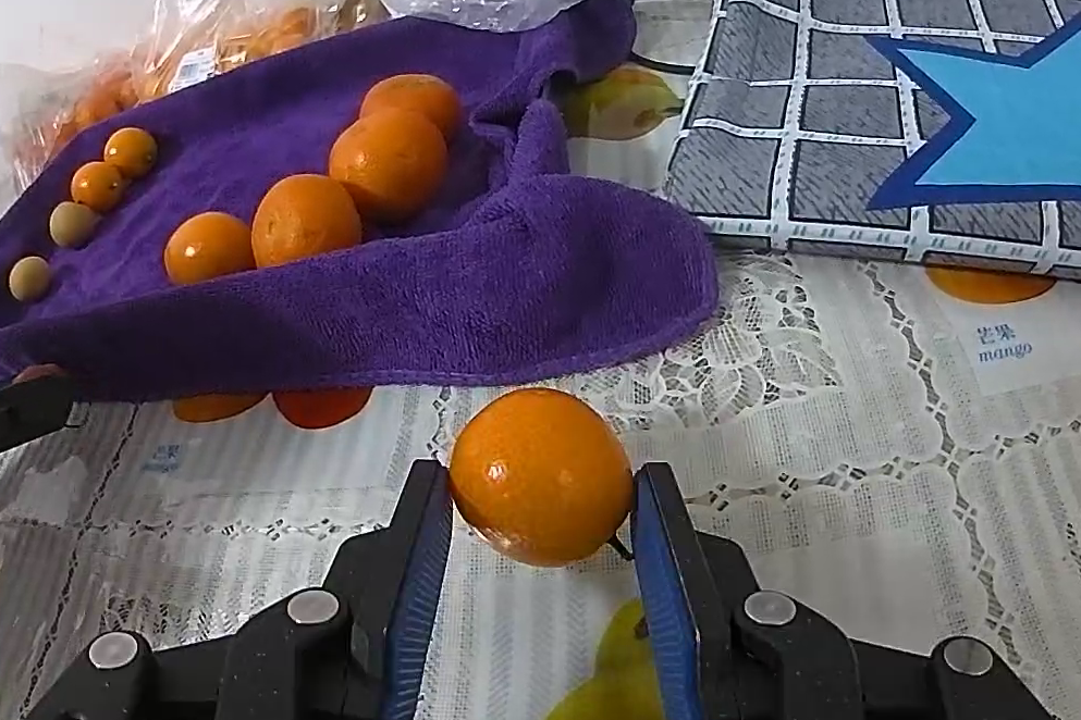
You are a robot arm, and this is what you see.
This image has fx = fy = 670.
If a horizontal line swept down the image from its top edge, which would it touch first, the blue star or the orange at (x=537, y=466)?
The blue star.
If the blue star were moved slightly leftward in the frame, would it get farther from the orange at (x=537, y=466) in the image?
No.
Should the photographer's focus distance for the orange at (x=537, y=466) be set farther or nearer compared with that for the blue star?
Nearer.
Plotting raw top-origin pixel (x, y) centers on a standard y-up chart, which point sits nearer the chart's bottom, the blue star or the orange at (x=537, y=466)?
The blue star.
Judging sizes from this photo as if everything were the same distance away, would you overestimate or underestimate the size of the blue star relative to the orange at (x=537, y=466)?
Underestimate.
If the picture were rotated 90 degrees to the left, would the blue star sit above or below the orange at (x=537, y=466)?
Above.
